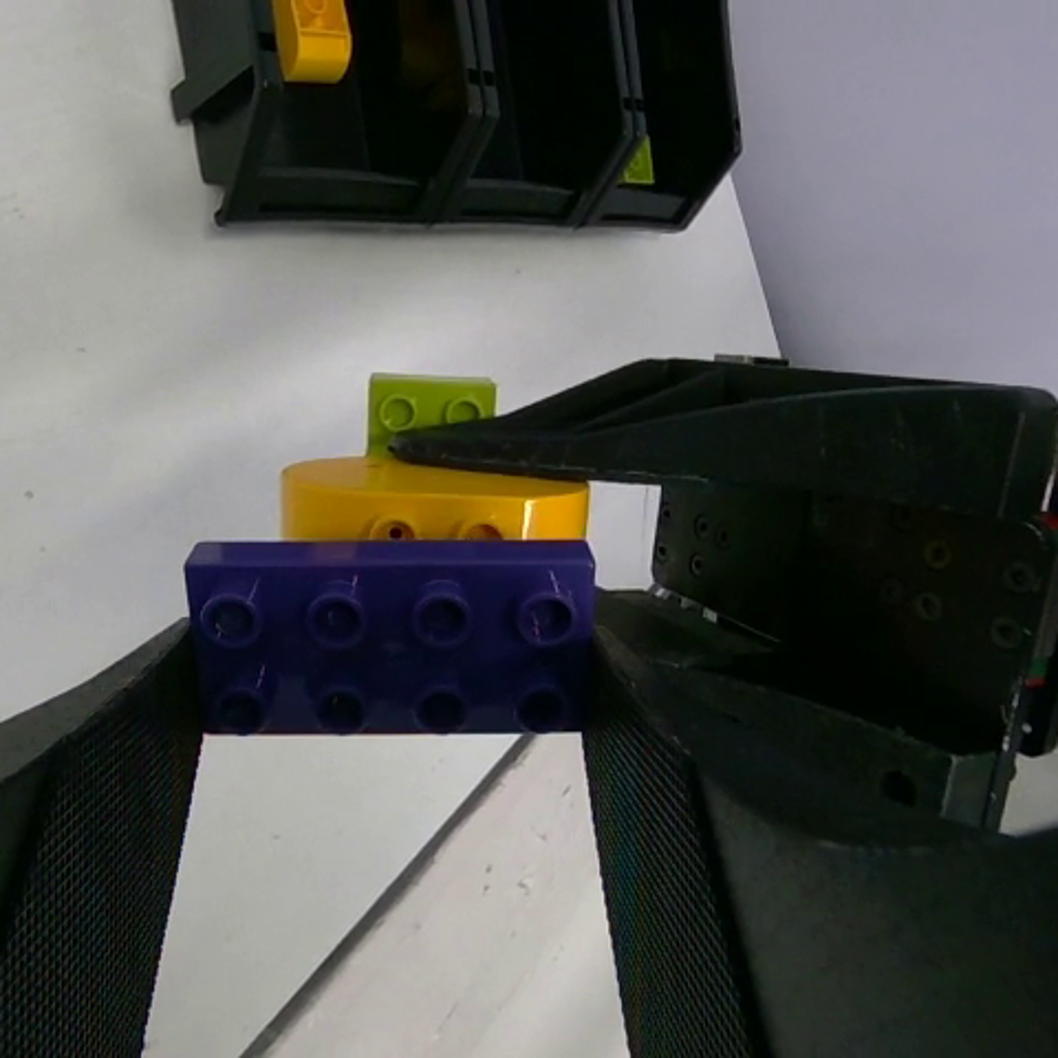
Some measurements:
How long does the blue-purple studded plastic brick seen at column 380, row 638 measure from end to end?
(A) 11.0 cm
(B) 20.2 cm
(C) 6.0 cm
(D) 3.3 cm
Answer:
(C)
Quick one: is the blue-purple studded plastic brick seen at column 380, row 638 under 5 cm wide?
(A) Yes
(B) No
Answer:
(A)
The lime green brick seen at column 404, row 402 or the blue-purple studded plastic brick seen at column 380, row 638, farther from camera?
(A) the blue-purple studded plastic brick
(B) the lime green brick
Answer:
(B)
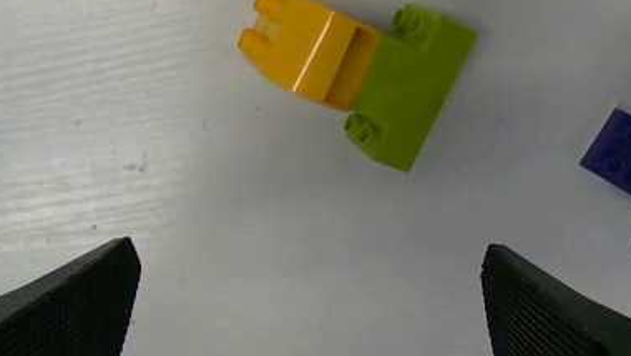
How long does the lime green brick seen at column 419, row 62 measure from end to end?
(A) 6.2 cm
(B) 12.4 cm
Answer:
(A)
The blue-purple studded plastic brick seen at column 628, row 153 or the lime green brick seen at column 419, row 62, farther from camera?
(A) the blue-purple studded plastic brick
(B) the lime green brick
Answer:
(A)
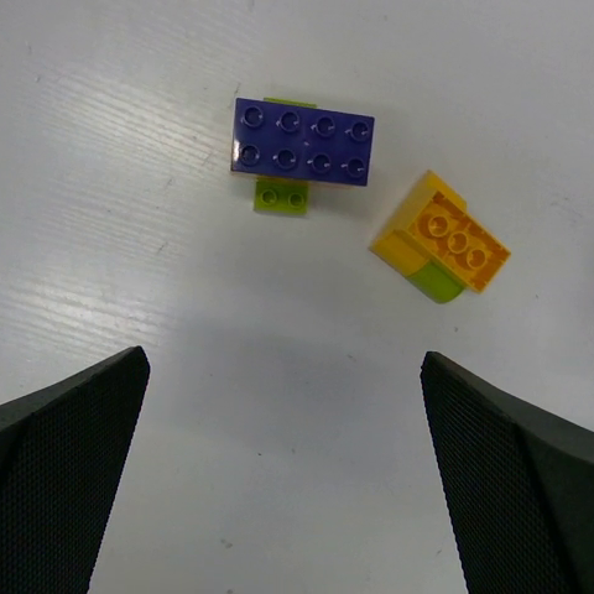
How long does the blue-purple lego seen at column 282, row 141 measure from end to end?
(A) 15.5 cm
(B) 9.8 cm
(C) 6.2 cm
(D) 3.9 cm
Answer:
(C)
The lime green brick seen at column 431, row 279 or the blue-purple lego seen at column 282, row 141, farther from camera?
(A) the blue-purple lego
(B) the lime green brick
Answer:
(B)
